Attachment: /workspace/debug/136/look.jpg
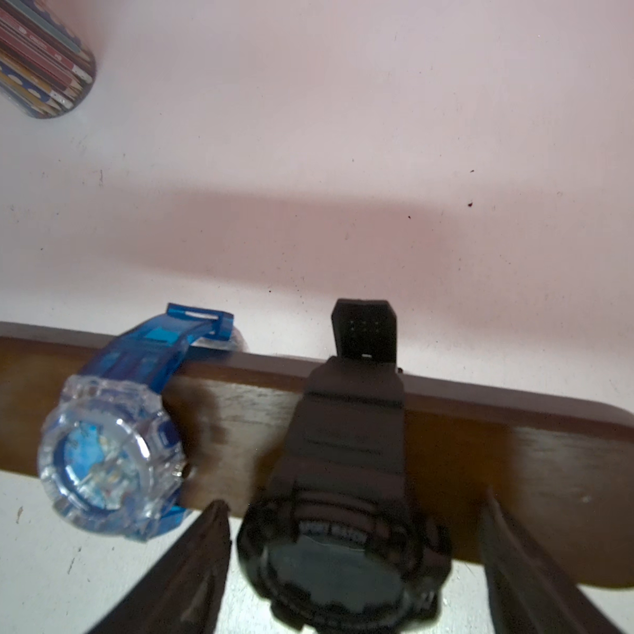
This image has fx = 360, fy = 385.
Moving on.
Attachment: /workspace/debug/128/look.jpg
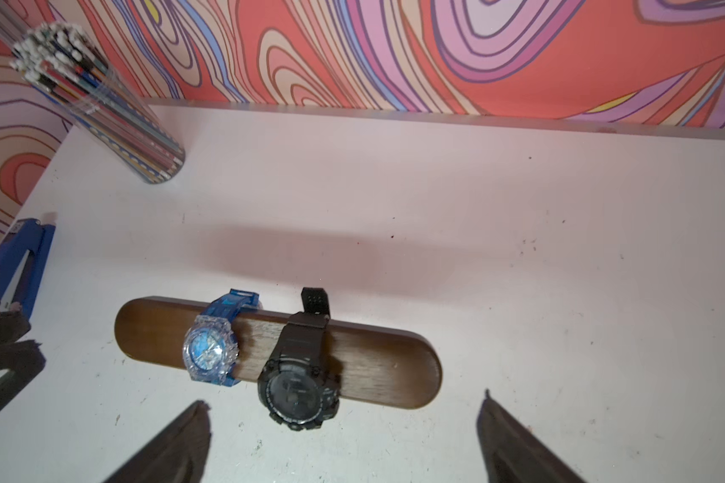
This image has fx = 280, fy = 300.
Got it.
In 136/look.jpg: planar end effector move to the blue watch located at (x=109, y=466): 7 centimetres to the left, 1 centimetre up.
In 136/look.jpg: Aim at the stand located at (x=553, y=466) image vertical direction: Up.
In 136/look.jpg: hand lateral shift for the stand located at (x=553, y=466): 5 centimetres to the right.
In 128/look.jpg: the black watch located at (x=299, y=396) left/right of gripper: Left.
